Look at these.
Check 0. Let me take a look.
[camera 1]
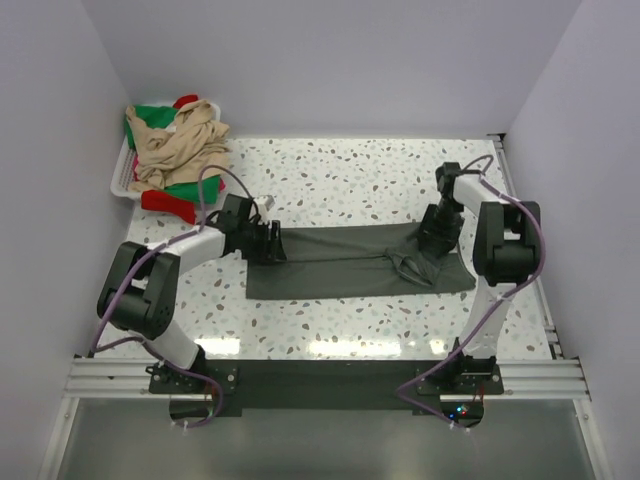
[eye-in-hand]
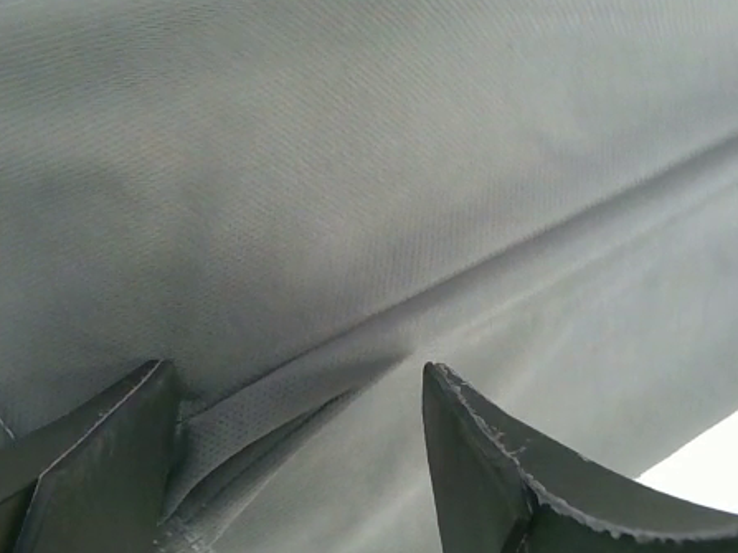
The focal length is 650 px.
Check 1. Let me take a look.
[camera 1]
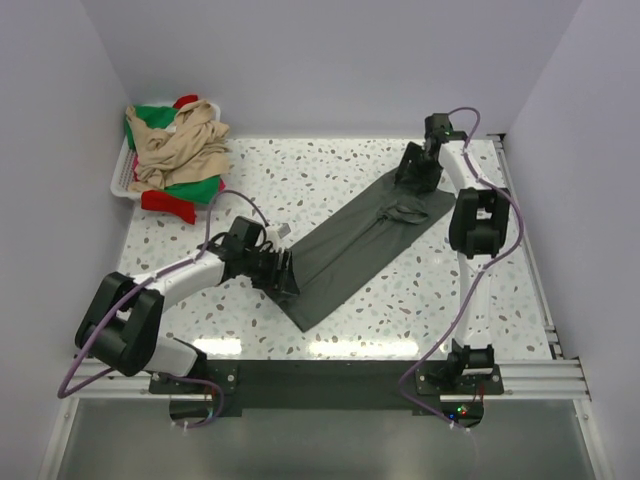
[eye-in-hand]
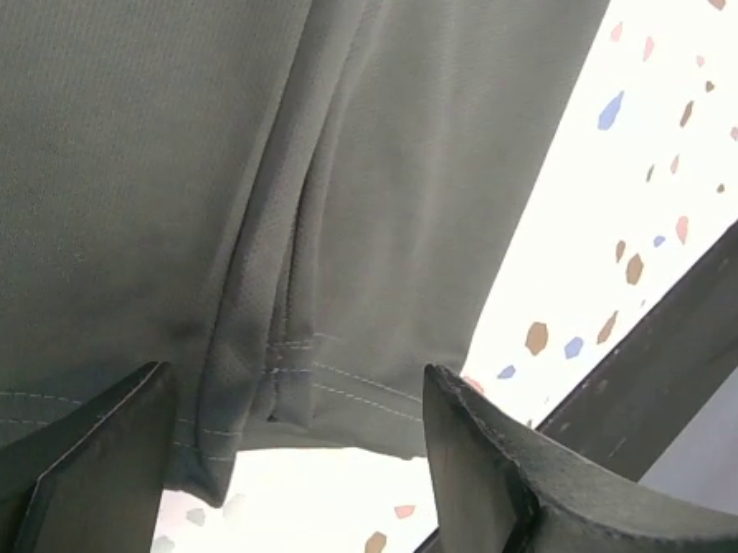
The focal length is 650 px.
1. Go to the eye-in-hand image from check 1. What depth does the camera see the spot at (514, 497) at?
8.1 centimeters
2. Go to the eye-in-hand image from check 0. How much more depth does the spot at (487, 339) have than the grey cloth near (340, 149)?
3.9 centimeters
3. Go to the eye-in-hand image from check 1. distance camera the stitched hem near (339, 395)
20.8 centimeters
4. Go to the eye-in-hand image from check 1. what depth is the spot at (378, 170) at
18.9 centimeters
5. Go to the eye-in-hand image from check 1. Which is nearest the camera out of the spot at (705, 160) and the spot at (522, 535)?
the spot at (522, 535)
